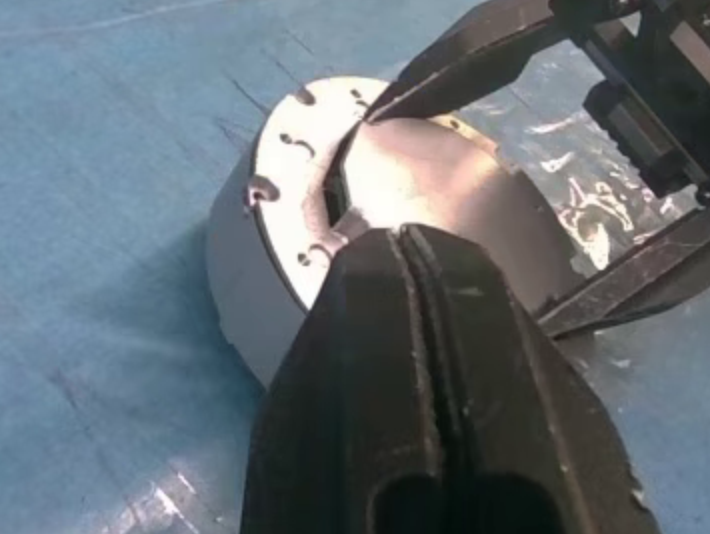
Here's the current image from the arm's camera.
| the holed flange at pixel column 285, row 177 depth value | 17 centimetres. |
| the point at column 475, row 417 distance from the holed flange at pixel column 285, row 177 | 11 centimetres. |
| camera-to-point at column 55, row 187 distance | 20 centimetres. |
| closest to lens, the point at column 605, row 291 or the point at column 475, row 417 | The point at column 475, row 417. |
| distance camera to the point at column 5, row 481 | 14 centimetres. |
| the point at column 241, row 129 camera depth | 24 centimetres. |
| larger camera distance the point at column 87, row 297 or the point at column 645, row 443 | The point at column 645, row 443. |
